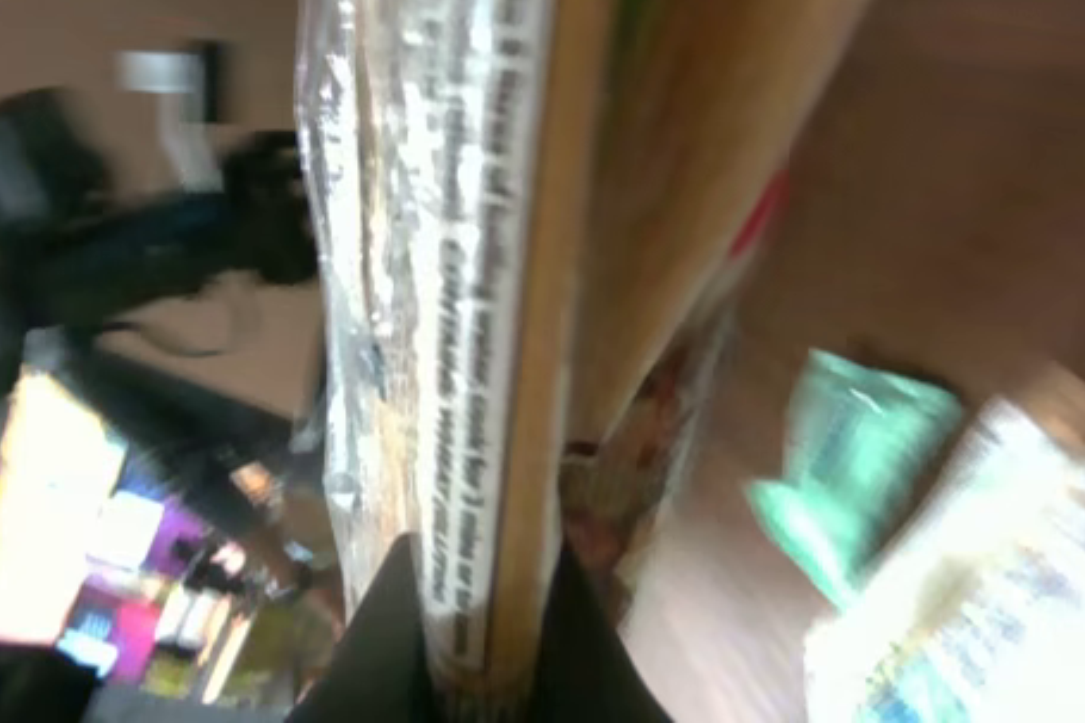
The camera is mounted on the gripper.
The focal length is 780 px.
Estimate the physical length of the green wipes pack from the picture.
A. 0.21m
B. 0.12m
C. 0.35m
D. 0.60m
B
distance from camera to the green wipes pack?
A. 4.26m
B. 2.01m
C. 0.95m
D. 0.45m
D
